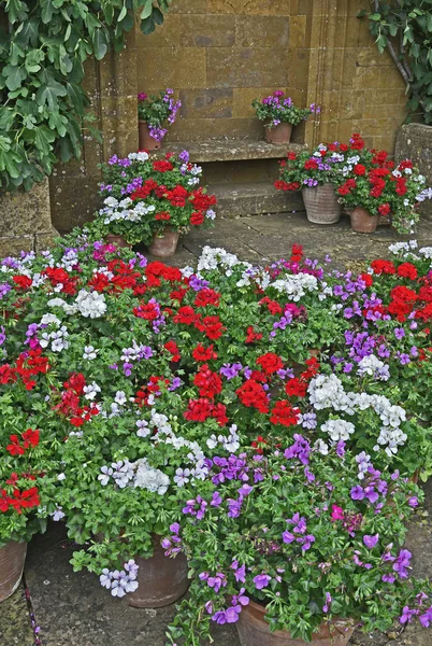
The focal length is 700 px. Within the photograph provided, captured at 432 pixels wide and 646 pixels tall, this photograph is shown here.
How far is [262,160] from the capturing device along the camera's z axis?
246 inches

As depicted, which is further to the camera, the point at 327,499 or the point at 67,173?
the point at 67,173

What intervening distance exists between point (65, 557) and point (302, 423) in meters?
0.96

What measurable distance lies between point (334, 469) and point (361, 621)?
20.8 inches

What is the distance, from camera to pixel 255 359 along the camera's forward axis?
9.29 feet

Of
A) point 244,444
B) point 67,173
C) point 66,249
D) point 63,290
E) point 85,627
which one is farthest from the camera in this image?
point 67,173

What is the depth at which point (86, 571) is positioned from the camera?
7.95 ft

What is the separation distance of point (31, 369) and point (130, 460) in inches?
19.6

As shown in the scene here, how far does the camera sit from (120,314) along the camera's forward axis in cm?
291

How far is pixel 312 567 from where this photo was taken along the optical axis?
186 cm

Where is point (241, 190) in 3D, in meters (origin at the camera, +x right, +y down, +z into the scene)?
(0.22, -1.14, 6.04)

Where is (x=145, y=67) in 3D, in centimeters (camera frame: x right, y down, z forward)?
(-56, -203, 561)

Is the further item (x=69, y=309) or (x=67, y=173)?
(x=67, y=173)

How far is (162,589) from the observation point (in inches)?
88.7

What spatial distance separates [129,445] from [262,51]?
15.2 feet

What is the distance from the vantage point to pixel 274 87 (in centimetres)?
615

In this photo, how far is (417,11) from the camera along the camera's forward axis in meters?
5.61

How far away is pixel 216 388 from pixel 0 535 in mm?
842

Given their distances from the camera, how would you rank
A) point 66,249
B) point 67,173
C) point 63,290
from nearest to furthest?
point 63,290 < point 66,249 < point 67,173

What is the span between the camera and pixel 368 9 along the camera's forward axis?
5766mm

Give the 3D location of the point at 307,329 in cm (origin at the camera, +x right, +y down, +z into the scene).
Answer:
(39, 3, 297)

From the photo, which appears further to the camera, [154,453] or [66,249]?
[66,249]

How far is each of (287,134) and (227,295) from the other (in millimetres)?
3269
